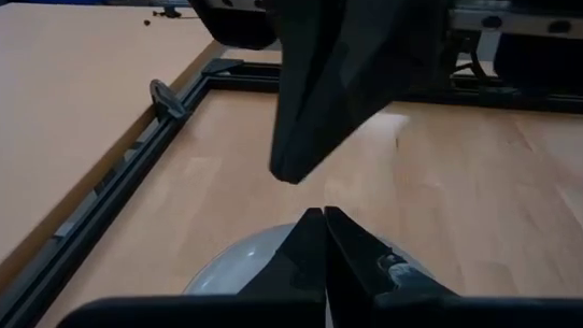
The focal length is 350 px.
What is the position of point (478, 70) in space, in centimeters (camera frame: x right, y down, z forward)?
(29.3, -14.7, 54.3)

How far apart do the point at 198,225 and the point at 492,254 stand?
0.927ft

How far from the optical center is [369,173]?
41.0 cm

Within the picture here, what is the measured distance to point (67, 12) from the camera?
37.33 inches

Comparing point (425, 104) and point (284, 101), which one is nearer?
point (284, 101)

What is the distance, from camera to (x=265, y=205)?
0.373 metres

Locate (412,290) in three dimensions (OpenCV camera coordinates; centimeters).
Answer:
(2.1, 2.2, 5.9)

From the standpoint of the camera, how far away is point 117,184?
1.266 ft

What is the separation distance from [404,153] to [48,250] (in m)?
0.396

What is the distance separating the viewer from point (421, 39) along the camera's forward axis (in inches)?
5.05

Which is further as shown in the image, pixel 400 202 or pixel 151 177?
pixel 151 177

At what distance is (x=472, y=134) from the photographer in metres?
0.469

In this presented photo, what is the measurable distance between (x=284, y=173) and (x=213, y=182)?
290 mm

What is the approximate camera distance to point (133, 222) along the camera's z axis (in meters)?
0.356

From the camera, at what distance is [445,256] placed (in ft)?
1.048

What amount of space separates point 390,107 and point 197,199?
1.051ft

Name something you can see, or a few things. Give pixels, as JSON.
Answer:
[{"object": "dome", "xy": [236, 279]}]

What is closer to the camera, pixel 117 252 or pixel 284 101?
pixel 284 101
